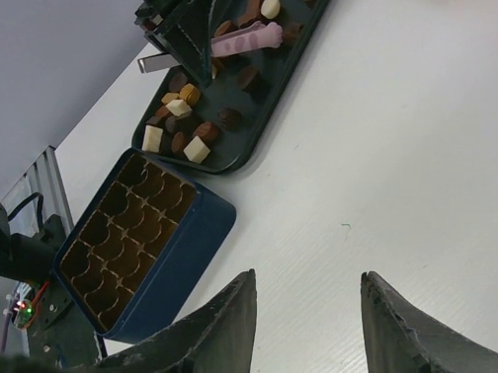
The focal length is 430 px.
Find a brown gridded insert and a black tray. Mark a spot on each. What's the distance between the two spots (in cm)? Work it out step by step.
Brown gridded insert: at (134, 219), depth ≈ 50.7 cm
Black tray: at (275, 61), depth ≈ 54.2 cm
Offset across the image ≈ 26.0 cm
Depth offset = 54.2 − 50.7 = 3.5 cm
Distance = √(offset across the image² + depth offset²) = √(26.0² + 3.5²) = 26.2 cm
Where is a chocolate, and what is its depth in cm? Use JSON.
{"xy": [228, 115], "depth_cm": 52.8}
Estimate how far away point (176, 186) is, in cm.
48.4
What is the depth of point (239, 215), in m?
0.469
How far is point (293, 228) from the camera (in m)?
0.422
